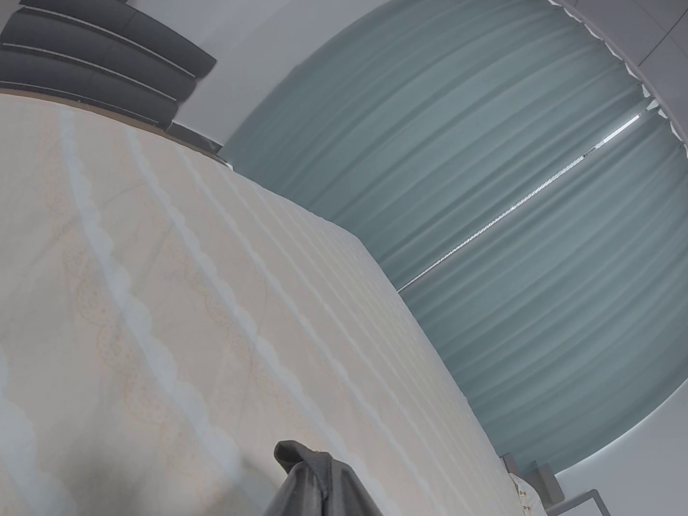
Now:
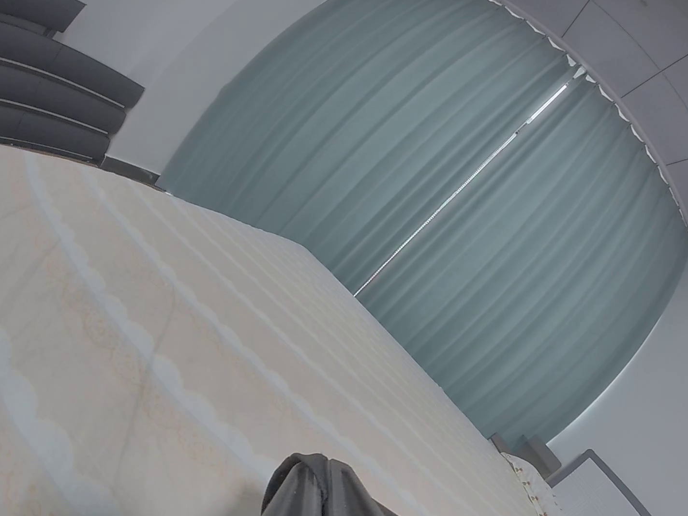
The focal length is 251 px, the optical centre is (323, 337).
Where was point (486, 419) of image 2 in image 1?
[502, 438]
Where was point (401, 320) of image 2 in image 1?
[437, 325]
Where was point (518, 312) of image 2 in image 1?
[554, 338]
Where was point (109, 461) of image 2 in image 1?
[233, 419]
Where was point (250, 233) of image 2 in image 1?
[314, 223]
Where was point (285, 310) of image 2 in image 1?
[345, 305]
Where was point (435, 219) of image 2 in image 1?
[489, 231]
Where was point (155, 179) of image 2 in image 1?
[217, 150]
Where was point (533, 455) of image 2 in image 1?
[540, 482]
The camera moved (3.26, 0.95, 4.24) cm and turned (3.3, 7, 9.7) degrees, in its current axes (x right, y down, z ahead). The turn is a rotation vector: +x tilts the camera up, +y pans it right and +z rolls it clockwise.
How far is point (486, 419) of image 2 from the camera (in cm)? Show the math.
Match in image 1: (502, 438)
Lens distortion: too large to triangulate
Estimated depth: about 137.9 cm
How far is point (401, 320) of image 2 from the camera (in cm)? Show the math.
Match in image 1: (437, 325)
Lens distortion: small
With the camera's turn undone = (437, 325) rotated by (-3.3, -7, -9.7) degrees = (399, 324)
Disparity in y = 324 - 320 = 4 px, too small to triangulate
Estimated depth: about 135.8 cm
